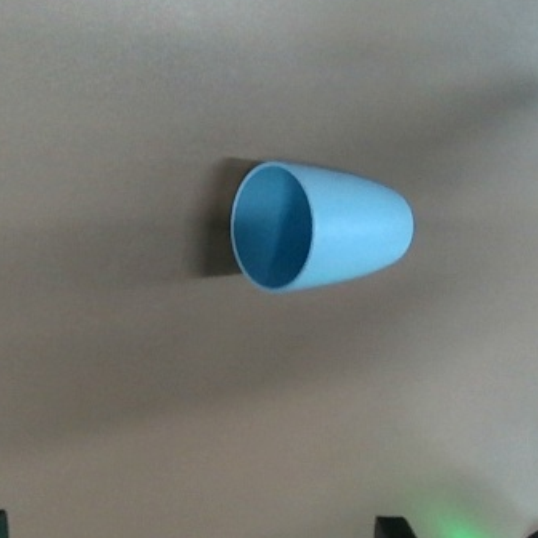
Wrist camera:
Estimate the actual length of the cup at pixel (359, 236). In cm, please. Format: JSON
Answer:
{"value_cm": 11.9}
How wide is the cup at pixel (359, 236) where the fingers would close on it, in cm? Format: JSON
Answer:
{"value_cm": 6.8}
Estimate how far from the lens the cup at pixel (359, 236) is. In cm, please. Format: JSON
Answer:
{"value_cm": 36.9}
